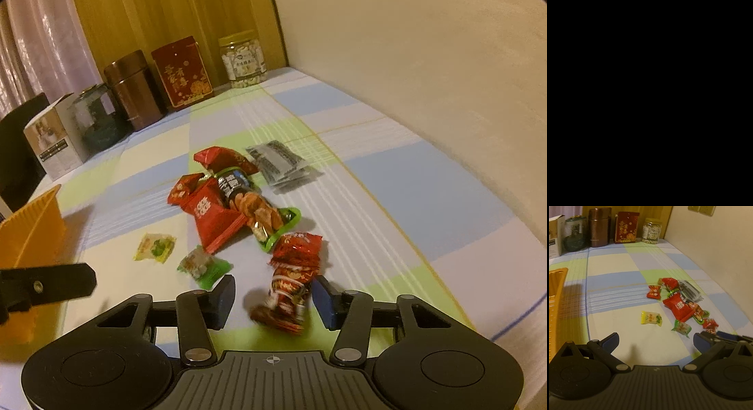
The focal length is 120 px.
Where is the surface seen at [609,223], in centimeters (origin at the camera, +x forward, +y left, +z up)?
(41.2, 19.7, 38.7)

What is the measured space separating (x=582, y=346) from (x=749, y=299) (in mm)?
463

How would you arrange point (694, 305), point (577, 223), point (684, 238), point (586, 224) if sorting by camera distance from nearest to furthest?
point (694, 305)
point (577, 223)
point (586, 224)
point (684, 238)

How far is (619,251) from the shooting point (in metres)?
0.45

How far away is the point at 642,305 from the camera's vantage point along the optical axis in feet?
0.90

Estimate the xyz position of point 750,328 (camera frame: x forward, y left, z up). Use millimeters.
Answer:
(284, -332, -73)

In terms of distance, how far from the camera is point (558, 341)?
172mm

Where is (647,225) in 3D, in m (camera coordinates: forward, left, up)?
(0.495, 0.024, 0.422)

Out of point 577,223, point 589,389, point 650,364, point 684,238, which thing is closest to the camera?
point 589,389

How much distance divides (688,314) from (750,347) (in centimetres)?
19.6

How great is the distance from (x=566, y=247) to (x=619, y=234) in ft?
0.87

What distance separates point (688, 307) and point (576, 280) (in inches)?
12.71

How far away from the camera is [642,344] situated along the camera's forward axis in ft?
0.69

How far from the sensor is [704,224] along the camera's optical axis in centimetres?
38.3

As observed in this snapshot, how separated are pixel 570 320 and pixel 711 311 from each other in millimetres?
362

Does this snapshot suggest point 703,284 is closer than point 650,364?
No

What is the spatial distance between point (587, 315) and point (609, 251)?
0.33 metres

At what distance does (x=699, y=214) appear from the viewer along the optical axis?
381mm

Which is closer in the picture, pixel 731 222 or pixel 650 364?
pixel 650 364

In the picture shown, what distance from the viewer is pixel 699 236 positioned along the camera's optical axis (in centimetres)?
43.1

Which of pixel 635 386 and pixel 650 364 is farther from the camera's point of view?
pixel 650 364

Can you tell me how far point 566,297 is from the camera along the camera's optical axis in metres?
0.25

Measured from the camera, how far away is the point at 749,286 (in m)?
0.29
